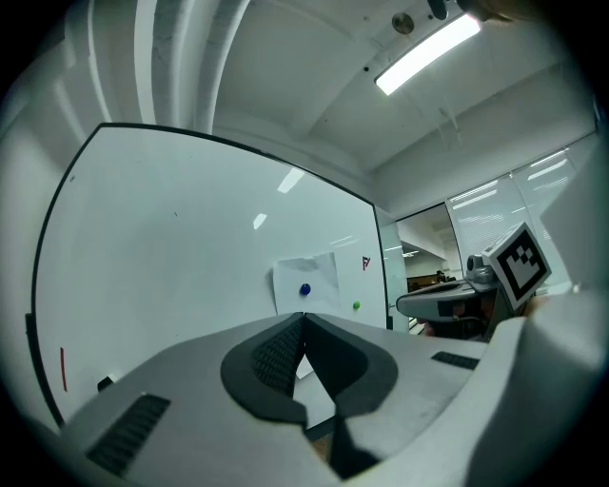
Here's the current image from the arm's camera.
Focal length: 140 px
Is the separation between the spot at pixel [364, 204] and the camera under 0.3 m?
no

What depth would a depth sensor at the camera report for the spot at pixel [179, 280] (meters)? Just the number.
0.23

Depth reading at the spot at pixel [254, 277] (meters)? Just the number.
0.31

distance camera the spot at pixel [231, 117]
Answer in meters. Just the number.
1.31

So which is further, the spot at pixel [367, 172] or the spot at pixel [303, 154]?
spot at pixel [367, 172]

